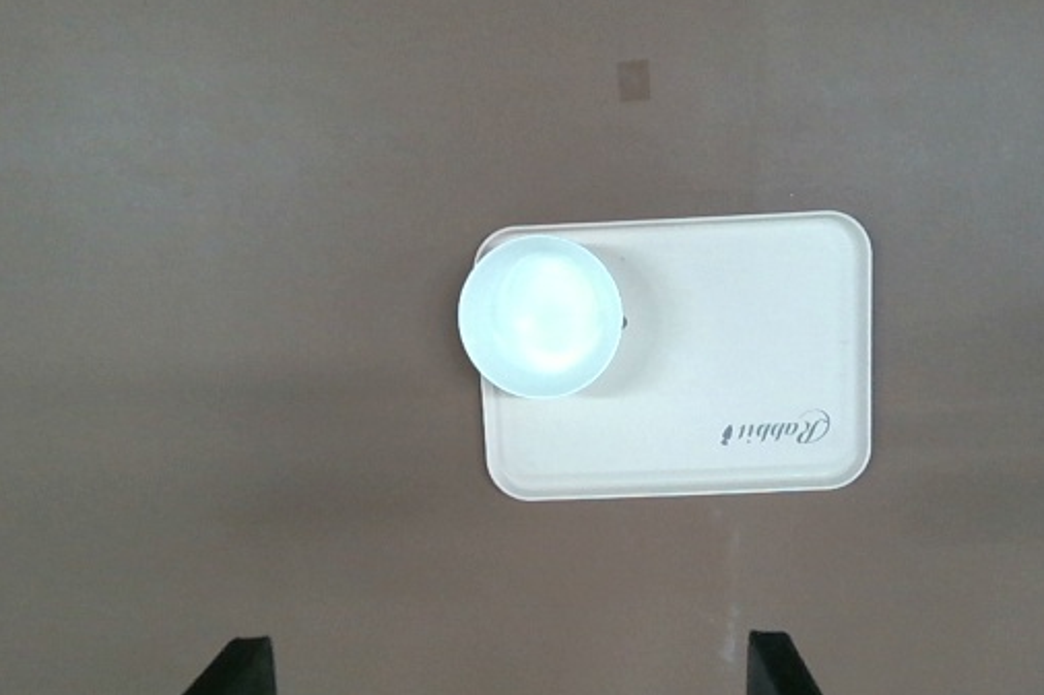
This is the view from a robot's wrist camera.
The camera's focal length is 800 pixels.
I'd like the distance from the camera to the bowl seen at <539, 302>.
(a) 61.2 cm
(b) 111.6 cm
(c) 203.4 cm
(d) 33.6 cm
(a)
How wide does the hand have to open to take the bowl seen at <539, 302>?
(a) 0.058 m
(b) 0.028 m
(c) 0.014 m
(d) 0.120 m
(d)
